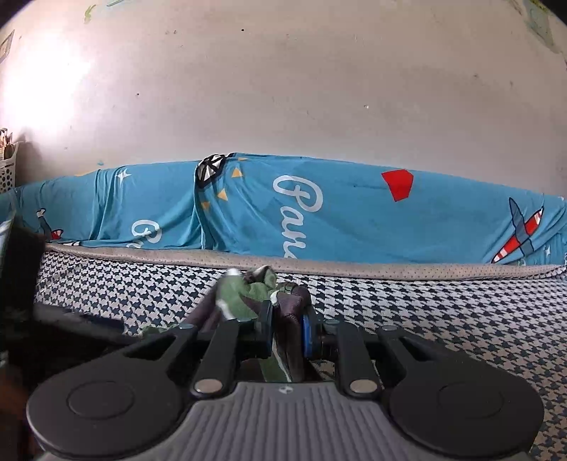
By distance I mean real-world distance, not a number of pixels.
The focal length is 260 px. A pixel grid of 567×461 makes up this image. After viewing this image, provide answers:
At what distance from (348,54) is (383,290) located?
45.9cm

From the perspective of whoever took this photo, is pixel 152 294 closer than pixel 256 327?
No

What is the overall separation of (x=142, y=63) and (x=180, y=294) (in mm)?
538

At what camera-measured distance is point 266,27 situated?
1.345ft

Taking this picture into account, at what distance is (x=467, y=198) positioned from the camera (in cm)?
41.1

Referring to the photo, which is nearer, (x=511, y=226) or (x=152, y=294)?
(x=152, y=294)

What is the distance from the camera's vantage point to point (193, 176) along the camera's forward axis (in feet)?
1.456

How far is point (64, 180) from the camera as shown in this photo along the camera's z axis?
18.78 inches

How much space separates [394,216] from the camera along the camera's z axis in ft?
1.393

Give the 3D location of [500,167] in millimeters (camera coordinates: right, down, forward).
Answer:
(517, -192, 460)

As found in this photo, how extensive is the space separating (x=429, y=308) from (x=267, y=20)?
61.5cm

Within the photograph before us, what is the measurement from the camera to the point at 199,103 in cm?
48.1

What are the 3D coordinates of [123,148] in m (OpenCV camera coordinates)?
(-0.386, -0.239, 0.520)

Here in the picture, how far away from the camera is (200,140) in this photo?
20.05 inches

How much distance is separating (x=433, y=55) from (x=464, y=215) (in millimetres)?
361

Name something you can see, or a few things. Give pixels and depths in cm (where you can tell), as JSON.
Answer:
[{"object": "mattress", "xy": [425, 309], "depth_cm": 32.5}, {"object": "garment", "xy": [248, 290]}, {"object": "houndstooth bed", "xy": [442, 312], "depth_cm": 31.4}]

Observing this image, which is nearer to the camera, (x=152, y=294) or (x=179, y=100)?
(x=152, y=294)

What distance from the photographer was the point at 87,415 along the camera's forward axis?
0.036 meters
